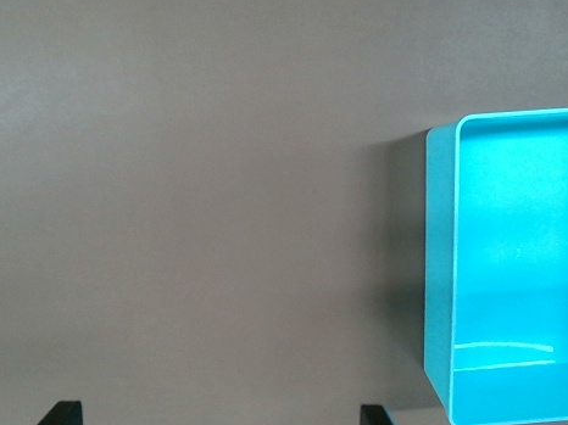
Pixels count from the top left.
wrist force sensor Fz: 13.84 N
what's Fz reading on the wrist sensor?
The wrist force sensor reads 13.84 N on Fz.
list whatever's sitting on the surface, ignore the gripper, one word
Bin
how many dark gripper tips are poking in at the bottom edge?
Two dark gripper tips are visible at the bottom edge.
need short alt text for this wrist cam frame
Container on a plain grey surface
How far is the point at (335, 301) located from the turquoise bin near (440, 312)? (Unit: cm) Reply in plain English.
Just about 11.9cm.
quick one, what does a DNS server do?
It translates domain names into IP addresses.
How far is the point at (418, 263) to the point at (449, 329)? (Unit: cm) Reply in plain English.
roughly 10.5cm
